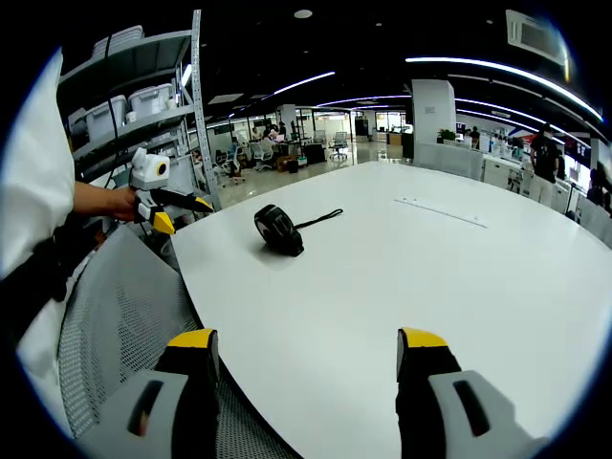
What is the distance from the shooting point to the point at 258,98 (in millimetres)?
4726

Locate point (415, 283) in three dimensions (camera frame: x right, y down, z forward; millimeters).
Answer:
(161, 70, 271)

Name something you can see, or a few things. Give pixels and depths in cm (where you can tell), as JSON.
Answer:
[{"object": "grey mesh chair", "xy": [125, 316]}, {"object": "tape measure", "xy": [278, 230], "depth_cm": 35.3}]

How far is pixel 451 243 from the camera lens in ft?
1.124

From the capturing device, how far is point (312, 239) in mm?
421

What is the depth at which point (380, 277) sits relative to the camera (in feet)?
0.966

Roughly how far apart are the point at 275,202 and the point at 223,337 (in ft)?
1.629

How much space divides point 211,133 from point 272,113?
6.367 feet

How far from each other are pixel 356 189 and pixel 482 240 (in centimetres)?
45.4

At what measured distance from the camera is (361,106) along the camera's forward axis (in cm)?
508.8

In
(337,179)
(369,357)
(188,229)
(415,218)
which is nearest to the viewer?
(369,357)

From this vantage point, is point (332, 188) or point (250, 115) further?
point (250, 115)

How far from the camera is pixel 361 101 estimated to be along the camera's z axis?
5.008 meters

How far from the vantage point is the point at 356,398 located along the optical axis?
145 millimetres

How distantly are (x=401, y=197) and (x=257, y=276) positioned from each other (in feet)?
1.617

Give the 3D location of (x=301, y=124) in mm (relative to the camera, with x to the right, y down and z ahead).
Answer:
(-236, -3348, 5354)

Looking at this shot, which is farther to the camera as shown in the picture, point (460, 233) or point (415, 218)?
point (415, 218)

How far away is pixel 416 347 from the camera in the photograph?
0.363 feet
